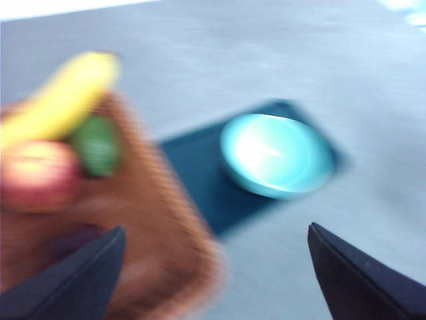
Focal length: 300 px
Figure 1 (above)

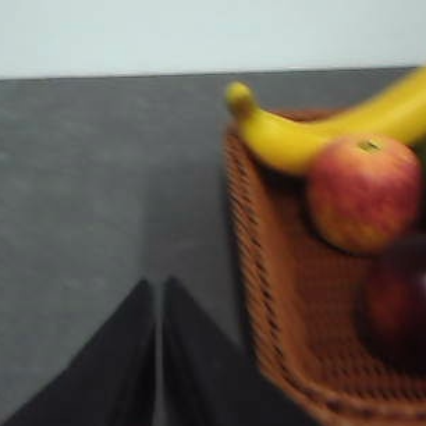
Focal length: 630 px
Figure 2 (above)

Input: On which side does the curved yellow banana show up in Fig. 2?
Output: right
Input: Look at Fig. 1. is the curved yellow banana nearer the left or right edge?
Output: left
